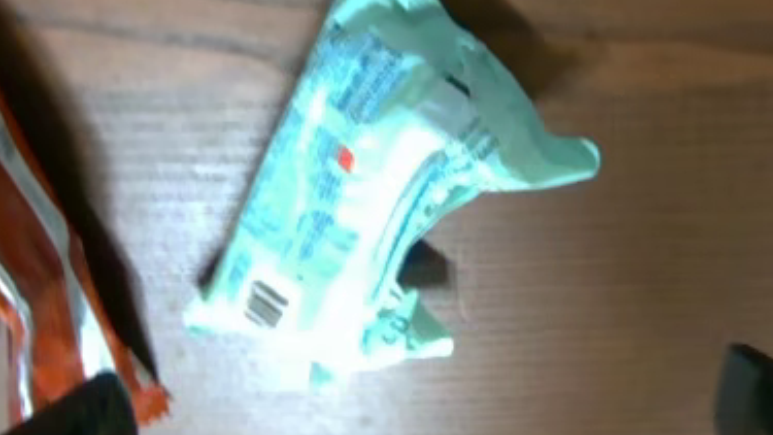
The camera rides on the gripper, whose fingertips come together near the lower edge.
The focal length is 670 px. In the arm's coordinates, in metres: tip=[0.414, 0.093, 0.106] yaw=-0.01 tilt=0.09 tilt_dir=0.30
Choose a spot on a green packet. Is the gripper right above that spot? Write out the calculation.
Green packet: at (409, 132)
Going straight down, the gripper lands at: (379, 188)
Error right in the image ≈ 0.007 m
Error up in the image ≈ 0.016 m
Image right, in the arm's axes = (cos(yaw), sin(yaw)) = (cos(-0.01), sin(-0.01)) = (1.000, -0.010)
Image up, in the arm's axes = (-sin(yaw), cos(yaw)) = (0.010, 1.000)
Move = error right × image right + error up × image up = 0.007 × (1.000, -0.010) + 0.016 × (0.010, 1.000) = (0.007, 0.016) m
Goal = tip + move = (0.414, 0.093) + (0.007, 0.016) = (0.421, 0.109) m
Distance to move = √(0.007² + 0.016²) = 0.017 m
Lined up (within 0.02 m)? 0.017 < 0.02, so yes
